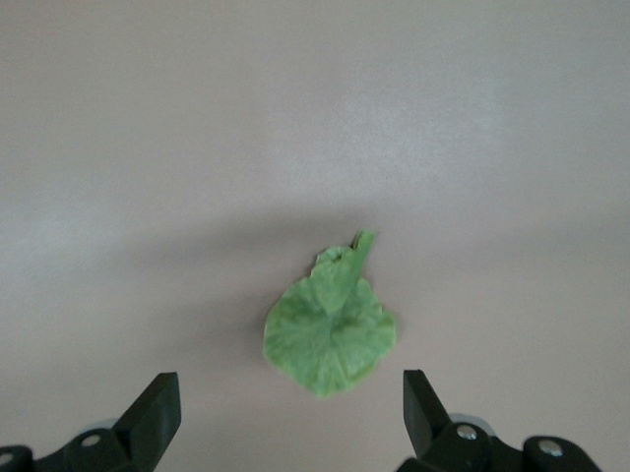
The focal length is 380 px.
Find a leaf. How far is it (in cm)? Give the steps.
Pixel: (331, 330)
Endpoints: (300, 279), (384, 355)
Span in the image = sqrt((384 - 300)**2 + (355 - 279)**2) = 113 px
Physical span ~ 10.2 cm
Depth = focal length * physical span / span in the image = 380 * 10.2 / 113 = 34.3 cm
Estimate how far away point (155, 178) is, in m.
0.327
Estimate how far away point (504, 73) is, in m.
0.307
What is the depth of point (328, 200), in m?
0.324
